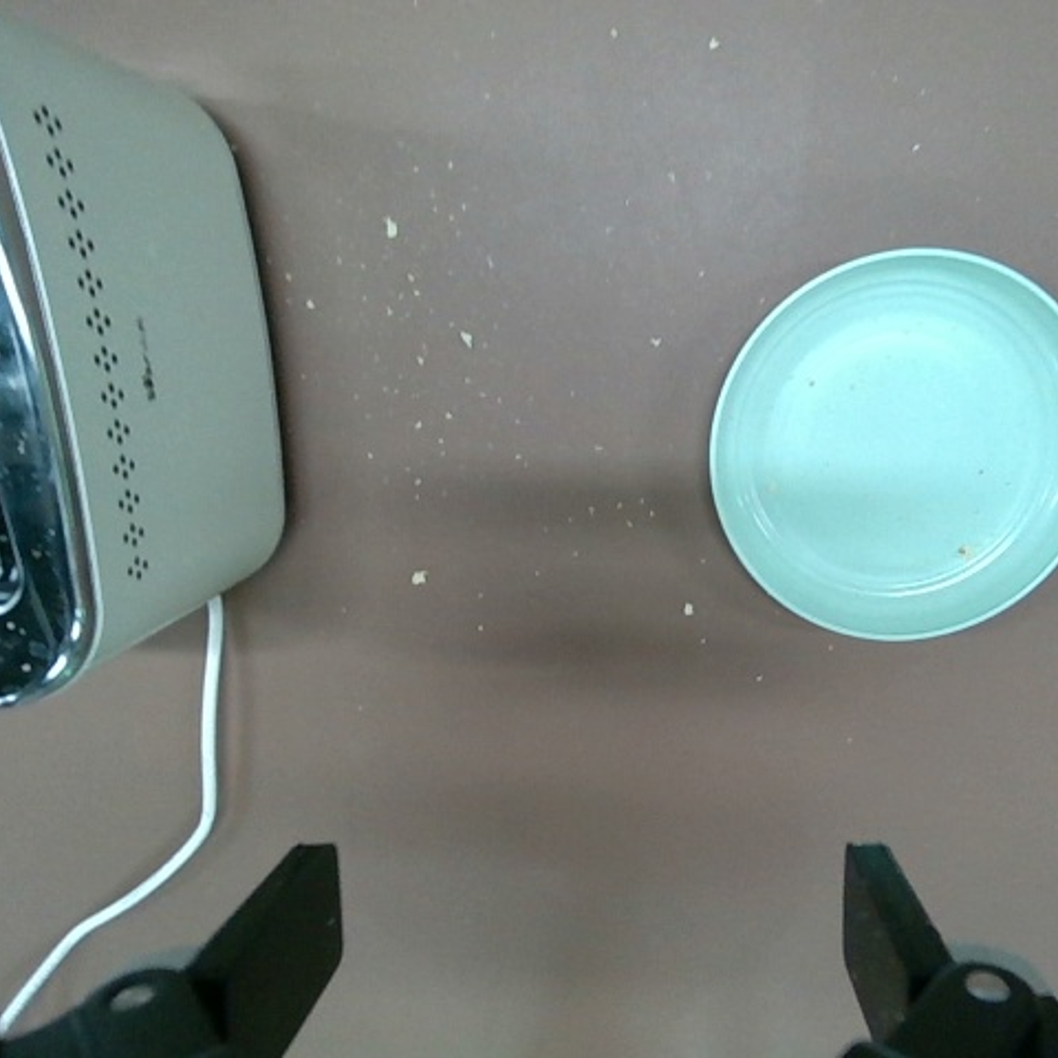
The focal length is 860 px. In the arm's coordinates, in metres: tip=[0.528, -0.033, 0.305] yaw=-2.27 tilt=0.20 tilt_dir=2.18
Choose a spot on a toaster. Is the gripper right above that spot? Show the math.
Toaster: pixel (109, 479)
Spot straight below the gripper: (658, 493)
Gap right in the image ~ -0.193 m
Gap up in the image ~ 0.044 m
Image right, in the arm's axes = (cos(yaw), sin(yaw)) = (cos(-2.27), sin(-2.27)) = (-0.644, -0.765)
Image up, in the arm's axes = (-sin(yaw), cos(yaw)) = (0.765, -0.644)
Move = gap right * image right + gap up * image up = -0.193 * (-0.644, -0.765) + 0.044 * (0.765, -0.644) = (0.158, 0.119) m
Goal = tip + move = (0.528, -0.033) + (0.158, 0.119) = (0.686, 0.086) m
Length of the move = sqrt(0.158**2 + 0.119**2) = 0.198 m
Lined up (within 0.02 m)? 0.198 >= 0.02, so no
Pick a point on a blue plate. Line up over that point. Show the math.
Blue plate: pixel (909, 441)
Spot straight below the gripper: (658, 493)
Gap right in the image ~ 0.132 m
Gap up in the image ~ 0.028 m
Image right, in the arm's axes = (cos(yaw), sin(yaw)) = (cos(-2.27), sin(-2.27)) = (-0.644, -0.765)
Image up, in the arm's axes = (-sin(yaw), cos(yaw)) = (0.765, -0.644)
Move = gap right * image right + gap up * image up = 0.132 * (-0.644, -0.765) + 0.028 * (0.765, -0.644) = (-0.064, -0.119) m
Goal = tip + move = (0.528, -0.033) + (-0.064, -0.119) = (0.464, -0.152) m
Length of the move = sqrt((-0.064)**2 + (-0.119)**2) = 0.135 m
Lined up before moving (within 0.02 m)? 0.135 >= 0.02, so no
